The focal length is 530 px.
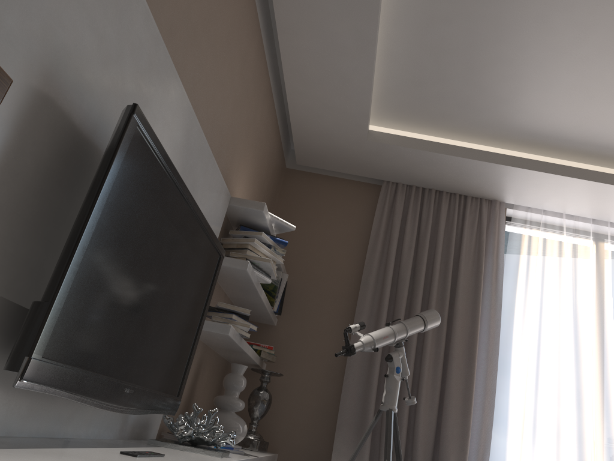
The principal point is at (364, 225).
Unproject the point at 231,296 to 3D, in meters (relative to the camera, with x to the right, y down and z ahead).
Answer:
(-0.81, 0.43, 3.21)

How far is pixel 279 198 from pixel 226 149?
156 cm

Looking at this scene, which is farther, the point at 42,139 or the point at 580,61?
the point at 580,61

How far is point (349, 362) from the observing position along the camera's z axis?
366cm

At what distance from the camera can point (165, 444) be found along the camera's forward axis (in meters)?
2.00

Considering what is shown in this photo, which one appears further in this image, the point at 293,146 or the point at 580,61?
the point at 293,146

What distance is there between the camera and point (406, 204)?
420 cm

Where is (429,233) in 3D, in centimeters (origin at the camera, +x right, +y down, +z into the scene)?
(49, 7, 402)

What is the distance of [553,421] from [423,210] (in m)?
1.76

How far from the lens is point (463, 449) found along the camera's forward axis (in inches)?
132

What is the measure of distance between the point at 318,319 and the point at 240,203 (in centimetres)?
142

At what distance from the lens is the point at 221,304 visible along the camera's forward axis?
104 inches

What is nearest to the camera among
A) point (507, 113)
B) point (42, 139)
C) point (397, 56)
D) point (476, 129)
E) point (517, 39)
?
point (42, 139)

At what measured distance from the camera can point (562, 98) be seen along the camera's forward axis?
10.6 ft

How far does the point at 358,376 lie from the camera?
3.63 m

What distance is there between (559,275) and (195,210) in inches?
119

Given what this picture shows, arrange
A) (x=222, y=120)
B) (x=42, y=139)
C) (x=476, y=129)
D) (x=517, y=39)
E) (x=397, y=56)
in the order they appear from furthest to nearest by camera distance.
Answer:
(x=476, y=129)
(x=397, y=56)
(x=517, y=39)
(x=222, y=120)
(x=42, y=139)

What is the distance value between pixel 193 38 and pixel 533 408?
3169mm

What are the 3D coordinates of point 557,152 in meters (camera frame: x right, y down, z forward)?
(1.37, -0.52, 3.76)

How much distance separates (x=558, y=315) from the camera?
3.90m

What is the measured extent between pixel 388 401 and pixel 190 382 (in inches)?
42.4

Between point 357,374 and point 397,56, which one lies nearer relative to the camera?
point 397,56

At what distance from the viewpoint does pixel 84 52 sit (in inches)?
51.0
